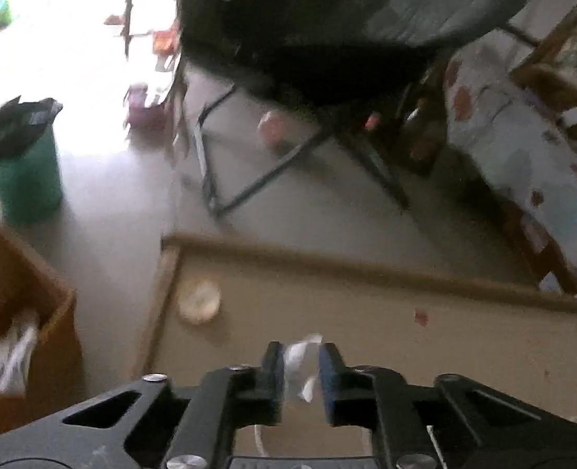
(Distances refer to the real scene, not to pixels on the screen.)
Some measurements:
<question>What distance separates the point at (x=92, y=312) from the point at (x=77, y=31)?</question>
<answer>194.3 cm</answer>
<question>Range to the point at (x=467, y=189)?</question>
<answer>126.1 cm</answer>
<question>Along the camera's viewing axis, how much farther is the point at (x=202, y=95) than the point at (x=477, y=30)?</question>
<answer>71.0 cm</answer>
